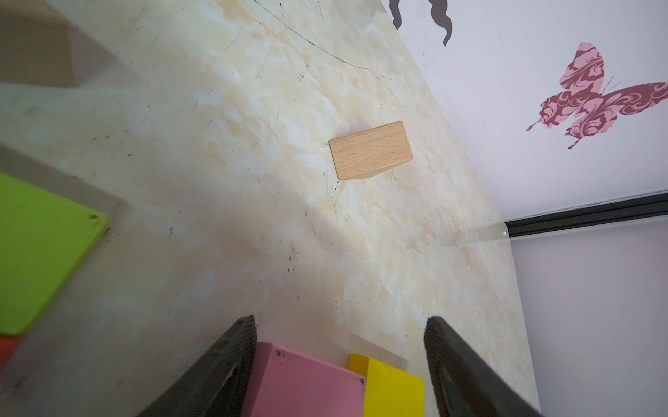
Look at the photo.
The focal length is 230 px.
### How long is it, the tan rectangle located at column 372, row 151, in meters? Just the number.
0.056

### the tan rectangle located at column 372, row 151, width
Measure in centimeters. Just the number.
3.1

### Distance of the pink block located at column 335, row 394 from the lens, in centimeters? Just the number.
10.2

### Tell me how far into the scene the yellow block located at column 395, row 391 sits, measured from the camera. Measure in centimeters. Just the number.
13.4

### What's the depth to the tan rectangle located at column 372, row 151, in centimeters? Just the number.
16.8

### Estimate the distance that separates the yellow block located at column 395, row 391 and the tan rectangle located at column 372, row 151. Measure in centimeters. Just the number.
14.1

